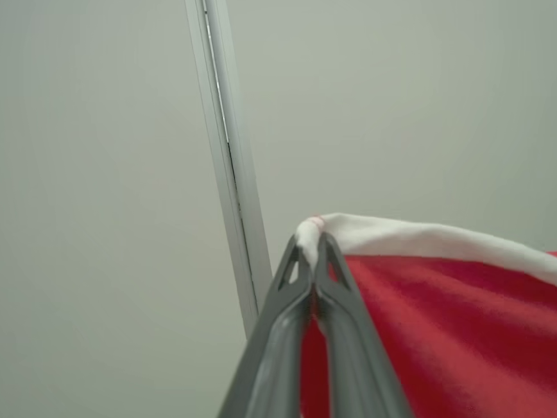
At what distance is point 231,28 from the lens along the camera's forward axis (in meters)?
0.58

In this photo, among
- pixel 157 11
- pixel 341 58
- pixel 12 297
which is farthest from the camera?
pixel 341 58

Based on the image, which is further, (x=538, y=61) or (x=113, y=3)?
(x=538, y=61)

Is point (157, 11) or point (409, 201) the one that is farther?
point (409, 201)

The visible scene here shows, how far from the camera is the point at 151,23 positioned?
541 mm

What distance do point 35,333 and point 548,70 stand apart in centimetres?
134.5

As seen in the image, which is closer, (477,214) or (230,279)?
(230,279)

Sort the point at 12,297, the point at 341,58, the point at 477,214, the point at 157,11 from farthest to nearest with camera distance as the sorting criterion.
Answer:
the point at 477,214 > the point at 341,58 > the point at 157,11 > the point at 12,297

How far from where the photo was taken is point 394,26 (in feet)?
2.22

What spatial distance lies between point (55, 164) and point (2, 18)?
0.699 feet

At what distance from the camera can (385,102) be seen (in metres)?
0.67

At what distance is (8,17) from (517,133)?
1.11 m

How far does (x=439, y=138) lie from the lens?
724 mm

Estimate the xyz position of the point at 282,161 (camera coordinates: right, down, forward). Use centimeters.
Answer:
(0.9, -8.9, 60.3)

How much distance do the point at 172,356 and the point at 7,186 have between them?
0.35m

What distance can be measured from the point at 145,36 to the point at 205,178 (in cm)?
24.4

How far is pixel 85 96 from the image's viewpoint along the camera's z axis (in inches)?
20.04

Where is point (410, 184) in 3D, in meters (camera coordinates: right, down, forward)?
(0.307, -0.057, 0.701)

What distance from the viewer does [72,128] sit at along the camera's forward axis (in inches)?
19.82

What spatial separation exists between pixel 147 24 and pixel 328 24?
33.3 centimetres

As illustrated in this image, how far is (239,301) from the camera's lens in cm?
58.6

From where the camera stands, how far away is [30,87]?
0.49 meters

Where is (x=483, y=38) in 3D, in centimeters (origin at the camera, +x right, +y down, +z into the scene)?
(53.4, -45.0, 75.8)
